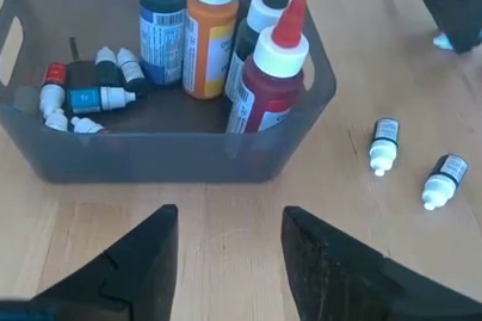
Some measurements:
Packing a shelf left to right in the order shown in the photo, does the small red-labelled bottle @ (272, 74) go in after or before the small white-capped bottle @ (383, 148)?
Answer: Before.
If this photo were turned upside down, would the small white-capped bottle @ (383, 148) show up to the right or left of the small red-labelled bottle @ (272, 74)?
Answer: Left.
Ranking the objects by how close they appear to the image's bottom edge, closest first, does the small red-labelled bottle @ (272, 74) rank above the small white-capped bottle @ (383, 148)?
Answer: No.
